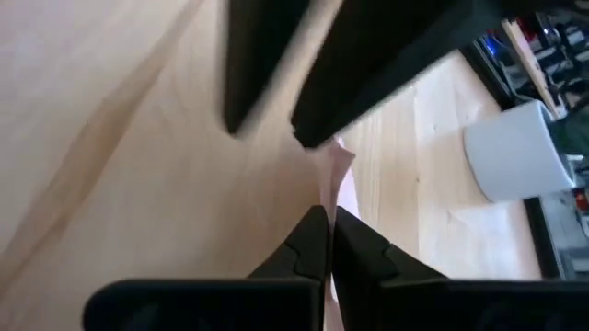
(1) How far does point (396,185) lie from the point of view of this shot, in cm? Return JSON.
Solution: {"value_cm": 16.6}
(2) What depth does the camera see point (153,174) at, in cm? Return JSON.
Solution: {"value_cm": 7.6}
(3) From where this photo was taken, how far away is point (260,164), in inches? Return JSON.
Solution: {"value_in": 4.0}
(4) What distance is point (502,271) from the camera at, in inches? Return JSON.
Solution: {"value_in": 10.8}
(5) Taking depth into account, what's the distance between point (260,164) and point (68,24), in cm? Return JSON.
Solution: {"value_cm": 6.2}
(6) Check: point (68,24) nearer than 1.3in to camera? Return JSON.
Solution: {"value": false}
